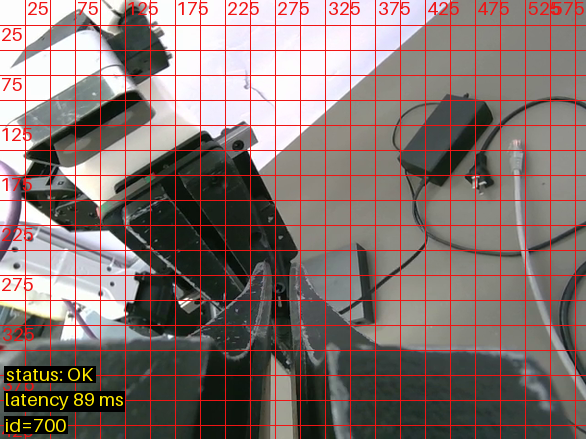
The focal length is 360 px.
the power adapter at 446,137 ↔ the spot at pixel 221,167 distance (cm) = 36
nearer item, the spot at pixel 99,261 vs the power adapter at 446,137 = power adapter at 446,137
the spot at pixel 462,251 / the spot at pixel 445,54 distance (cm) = 33
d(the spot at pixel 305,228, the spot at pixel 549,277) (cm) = 33
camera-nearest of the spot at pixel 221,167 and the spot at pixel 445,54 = spot at pixel 221,167
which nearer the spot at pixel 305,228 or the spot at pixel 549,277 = spot at pixel 549,277
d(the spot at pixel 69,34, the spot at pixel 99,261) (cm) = 45
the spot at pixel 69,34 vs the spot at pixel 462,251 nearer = spot at pixel 69,34
